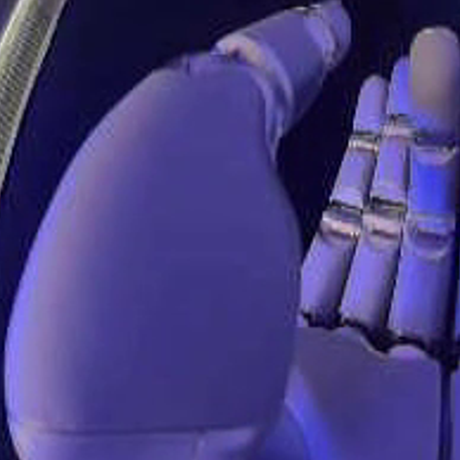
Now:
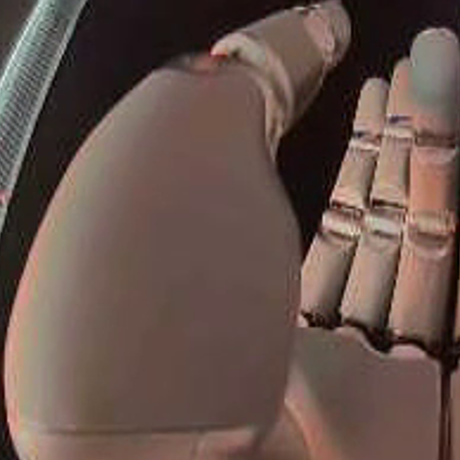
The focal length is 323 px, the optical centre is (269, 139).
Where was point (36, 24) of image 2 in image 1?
[18, 23]
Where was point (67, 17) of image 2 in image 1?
[49, 15]
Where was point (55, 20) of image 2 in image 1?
[37, 18]
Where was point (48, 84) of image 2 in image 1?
[33, 83]
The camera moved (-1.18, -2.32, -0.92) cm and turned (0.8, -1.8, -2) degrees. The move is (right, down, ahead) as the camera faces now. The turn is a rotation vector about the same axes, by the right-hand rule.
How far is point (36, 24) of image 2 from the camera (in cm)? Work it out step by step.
In image 1: (18, 23)
Lens distortion: too large to triangulate
Depth by eye ≈ 142.6 cm
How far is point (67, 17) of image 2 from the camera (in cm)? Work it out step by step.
In image 1: (49, 15)
Lens distortion: too large to triangulate
Depth by eye ≈ 157.0 cm
